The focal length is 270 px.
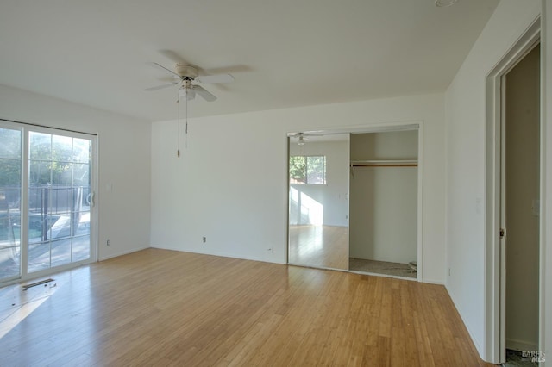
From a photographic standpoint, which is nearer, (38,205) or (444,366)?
(444,366)

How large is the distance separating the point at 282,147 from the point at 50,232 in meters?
3.93

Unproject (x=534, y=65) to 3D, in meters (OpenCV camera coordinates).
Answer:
(2.14, -0.98, 2.21)

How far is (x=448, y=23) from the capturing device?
6.91 ft

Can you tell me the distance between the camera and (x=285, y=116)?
4.64 m

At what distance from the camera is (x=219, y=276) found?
4.00 meters

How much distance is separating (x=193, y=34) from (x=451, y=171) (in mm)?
3316

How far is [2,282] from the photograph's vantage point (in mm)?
3609

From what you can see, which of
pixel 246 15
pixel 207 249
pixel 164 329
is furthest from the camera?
pixel 207 249

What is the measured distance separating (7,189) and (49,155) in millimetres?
724

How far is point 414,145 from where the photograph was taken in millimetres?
4512

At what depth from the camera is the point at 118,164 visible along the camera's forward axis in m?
5.11

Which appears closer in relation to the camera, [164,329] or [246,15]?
[246,15]

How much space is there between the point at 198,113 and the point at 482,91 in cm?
424

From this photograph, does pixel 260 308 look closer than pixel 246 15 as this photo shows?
No

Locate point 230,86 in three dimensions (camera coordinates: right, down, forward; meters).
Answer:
(-0.60, -1.28, 3.54)

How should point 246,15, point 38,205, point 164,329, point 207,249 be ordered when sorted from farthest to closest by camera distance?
point 207,249, point 38,205, point 164,329, point 246,15

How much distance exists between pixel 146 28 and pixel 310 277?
3.61 meters

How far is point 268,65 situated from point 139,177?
158 inches

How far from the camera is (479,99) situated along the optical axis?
7.40 ft

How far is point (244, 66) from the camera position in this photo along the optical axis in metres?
2.92

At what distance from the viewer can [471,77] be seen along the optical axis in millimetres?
2518

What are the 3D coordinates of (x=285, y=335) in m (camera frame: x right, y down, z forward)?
(0.09, 1.42, 2.49)
